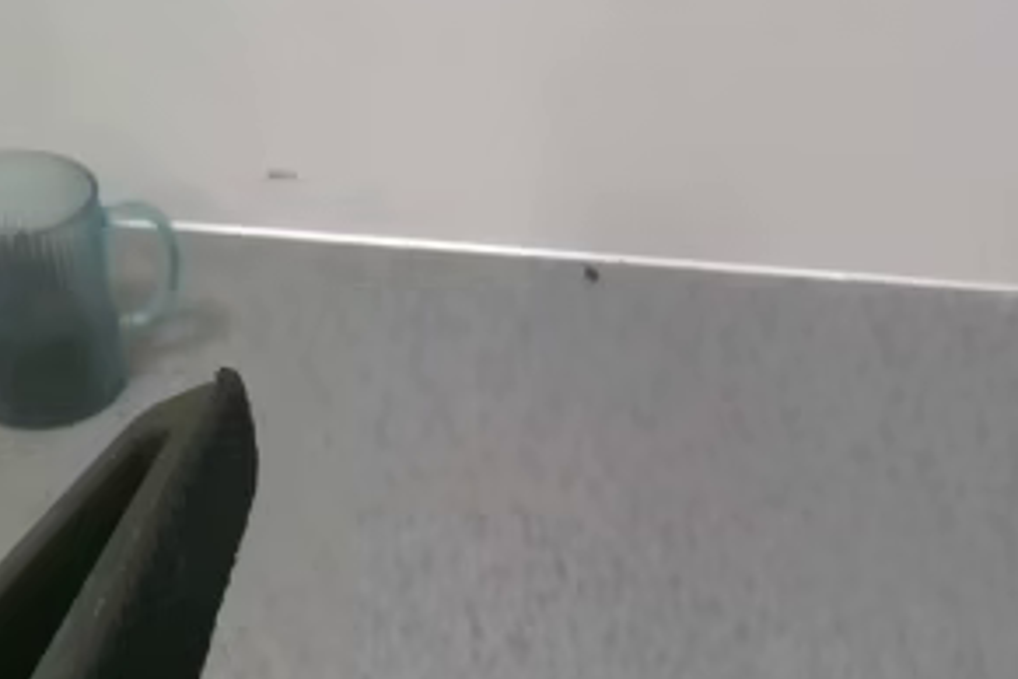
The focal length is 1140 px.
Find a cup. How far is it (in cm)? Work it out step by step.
Pixel: (43, 351)
Edge pixels: (2, 151), (111, 398)
Span in pixels = sqrt((111 - 2)^2 + (398 - 151)^2) = 270 px
Physical span ≈ 12.4 cm
Distance from the camera = focal length * physical span / span in pixels = 1140 * 12.4 / 270 = 52.4 cm
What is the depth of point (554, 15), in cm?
61.5
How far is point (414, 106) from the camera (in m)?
0.648
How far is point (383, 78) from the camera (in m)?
0.638
